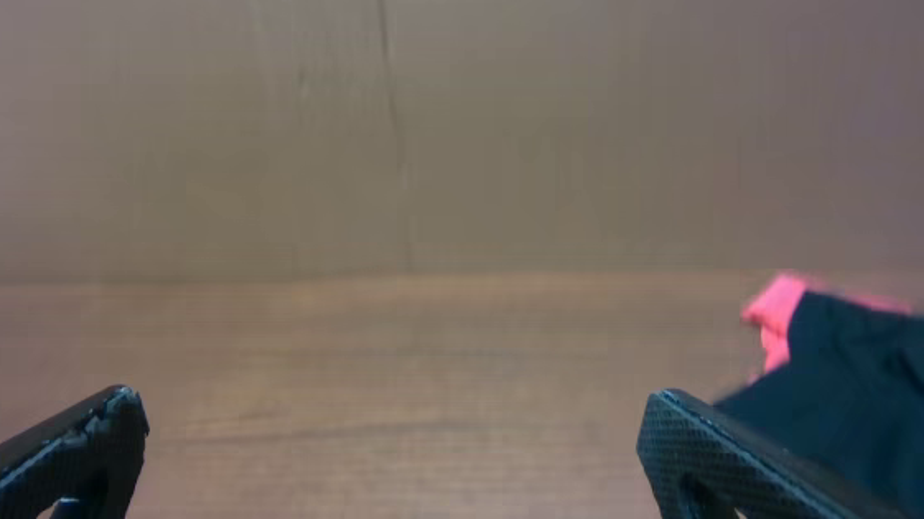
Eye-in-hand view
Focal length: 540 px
Where does the black garment near (842, 363) sit laterally compared with the fingertips (inches)? Count right as positive.
Answer: +13.0
Along the gripper's pointing direction, would the black garment near (842, 363) lie beyond a 6 inches advance? Yes or no?
Answer: Yes
